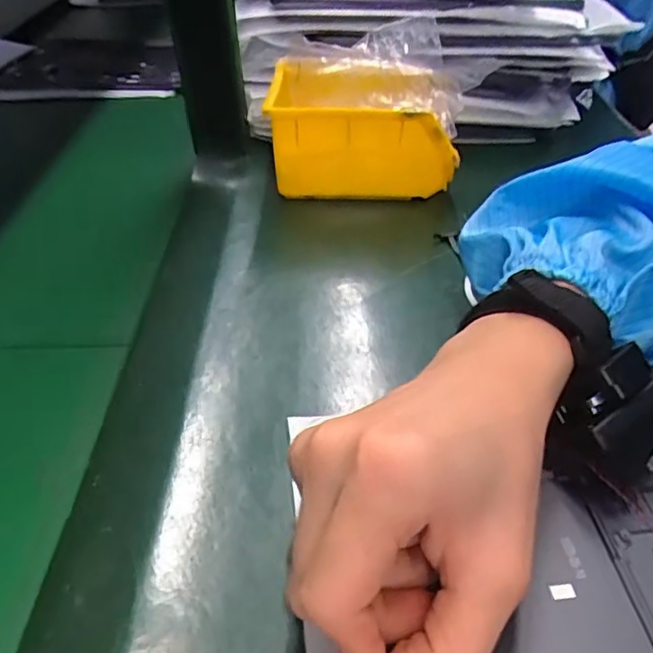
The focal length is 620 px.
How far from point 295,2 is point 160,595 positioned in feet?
1.469

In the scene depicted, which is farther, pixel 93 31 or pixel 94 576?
pixel 93 31

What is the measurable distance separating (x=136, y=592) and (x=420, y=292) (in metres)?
0.232

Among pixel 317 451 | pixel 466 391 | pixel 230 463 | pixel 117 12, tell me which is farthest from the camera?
pixel 117 12

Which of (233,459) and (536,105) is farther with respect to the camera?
(536,105)

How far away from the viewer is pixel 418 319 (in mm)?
363

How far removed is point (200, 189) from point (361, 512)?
0.332 metres

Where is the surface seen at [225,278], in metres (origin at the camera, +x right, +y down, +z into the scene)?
(-0.063, -0.030, 0.386)

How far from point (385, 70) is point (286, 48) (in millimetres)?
98

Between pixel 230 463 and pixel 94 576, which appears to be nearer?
pixel 94 576

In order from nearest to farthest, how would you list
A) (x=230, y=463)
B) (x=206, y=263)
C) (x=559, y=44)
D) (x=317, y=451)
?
1. (x=317, y=451)
2. (x=230, y=463)
3. (x=206, y=263)
4. (x=559, y=44)

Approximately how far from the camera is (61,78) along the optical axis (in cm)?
69.4

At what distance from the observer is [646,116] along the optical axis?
43.21 inches

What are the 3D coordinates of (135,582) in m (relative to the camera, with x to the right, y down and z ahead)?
(-0.073, 0.098, 0.237)

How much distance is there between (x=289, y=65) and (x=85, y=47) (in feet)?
1.287

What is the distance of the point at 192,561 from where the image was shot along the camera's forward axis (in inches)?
9.63

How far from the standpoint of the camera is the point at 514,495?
20.4 cm

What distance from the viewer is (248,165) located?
0.509m

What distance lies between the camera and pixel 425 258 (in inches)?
16.16

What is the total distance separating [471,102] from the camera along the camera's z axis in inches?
19.40

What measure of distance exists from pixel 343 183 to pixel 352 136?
0.038 m

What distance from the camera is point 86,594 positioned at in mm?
233

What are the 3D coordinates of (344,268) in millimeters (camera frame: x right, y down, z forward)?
(12, -39, 417)
